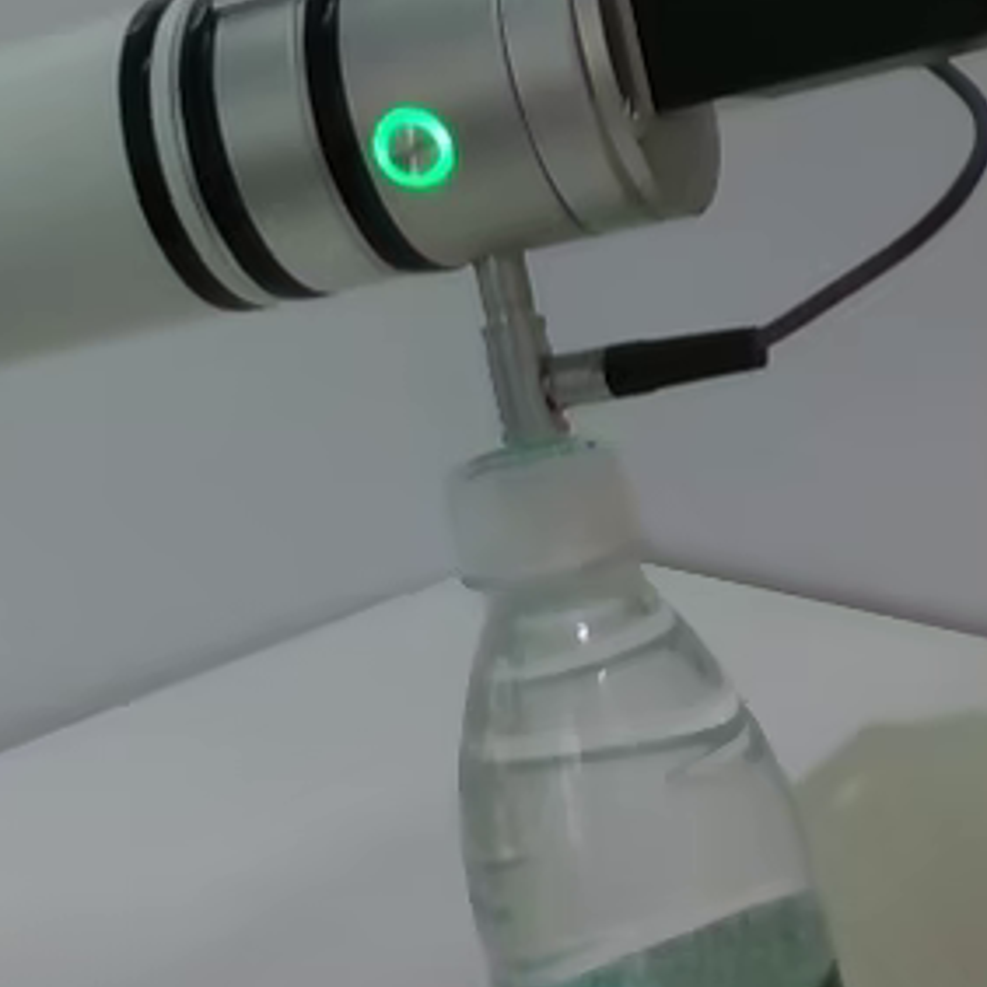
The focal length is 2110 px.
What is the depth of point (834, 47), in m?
0.331
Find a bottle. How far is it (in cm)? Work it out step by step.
Pixel: (642, 883)
Edge pixels: (462, 799), (754, 723)
Size in pixels = sqrt((754 - 462)**2 + (799 - 723)**2) = 302 px
Physical size ~ 5.4 cm
Distance = focal length * physical size / size in pixels = 2110 * 5.4 / 302 = 37.7 cm
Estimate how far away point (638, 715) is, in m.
0.363
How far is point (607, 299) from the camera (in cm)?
91.4
